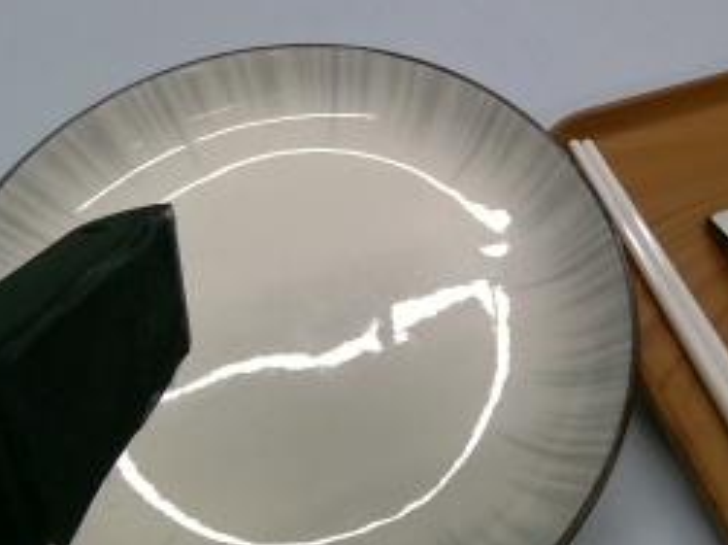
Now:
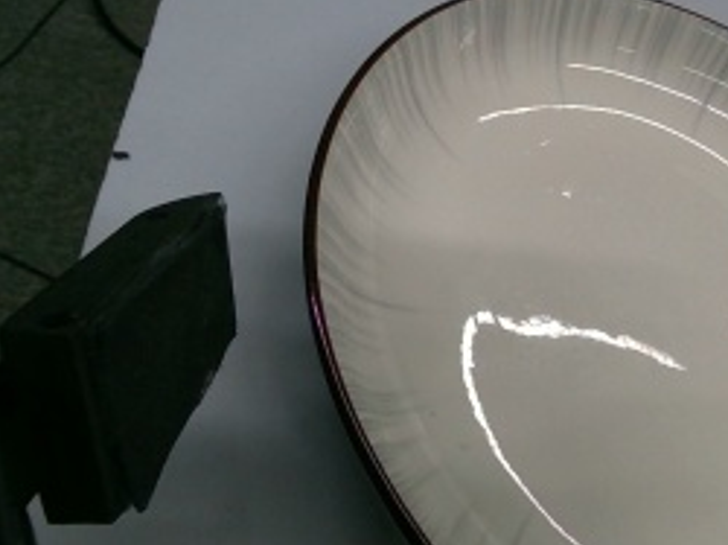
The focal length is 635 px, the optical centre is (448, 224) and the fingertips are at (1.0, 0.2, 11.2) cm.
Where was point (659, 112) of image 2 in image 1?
[296, 140]
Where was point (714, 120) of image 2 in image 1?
[347, 125]
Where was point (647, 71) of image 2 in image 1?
[270, 108]
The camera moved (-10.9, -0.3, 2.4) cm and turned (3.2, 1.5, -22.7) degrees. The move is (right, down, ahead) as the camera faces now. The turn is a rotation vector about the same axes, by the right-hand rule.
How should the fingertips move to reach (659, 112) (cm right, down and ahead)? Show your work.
In image 1: (296, 140)
Lens distortion: small
Without the rotation = (296, 140) rotated by (-3.2, -1.5, 22.7) degrees = (317, 119)
Disparity in x = 317 − 659 = -342 px
Pixels from centre = 317 − 448 = -131 px
Depth = (focal length × move right − pixels from centre × move ahead) ÷ disparity = (635 × (-10.9) − (-131) × 2.4) ÷ (-342) = (-6921.5 − (-314.4)) ÷ (-342) = -6607.1 ÷ (-342) = 19.3 cm
Right of the camera = (x − centre x) × depth ÷ focal length = (659 − 448) × 19.3 ÷ 635 = 6.4 cm
Down from the camera = (y − centre y) × depth ÷ focal length = (112 − 224) × 19.3 ÷ 635 = -3.4 cm
Offset = (right, down, depth) − fingertips = (6.4, -3.4, 19.3) − (1.0, 0.2, 11.2) = (5.4, -3.6, 8.1) cm
Between the fingers? no
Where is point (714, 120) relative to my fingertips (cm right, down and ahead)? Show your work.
In image 1: (347, 125)
Lens distortion: small
Without the rotation = (347, 125) rotated by (-3.2, -1.5, 22.7) degrees = (370, 126)
Disparity in x = 370 − 714 = -344 px
Pixels from centre = 370 − 448 = -78 px
Depth = (focal length × move right − pixels from centre × move ahead) ÷ disparity = (635 × (-10.9) − (-78) × 2.4) ÷ (-344) = (-6921.5 − (-187.2)) ÷ (-344) = -6734.3 ÷ (-344) = 19.6 cm
Right of the camera = (x − centre x) × depth ÷ focal length = (714 − 448) × 19.6 ÷ 635 = 8.2 cm
Down from the camera = (y − centre y) × depth ÷ focal length = (120 − 224) × 19.6 ÷ 635 = -3.2 cm
Offset = (right, down, depth) − fingertips = (8.2, -3.2, 19.6) − (1.0, 0.2, 11.2) = (7.2, -3.4, 8.4) cm
Between the fingers? no
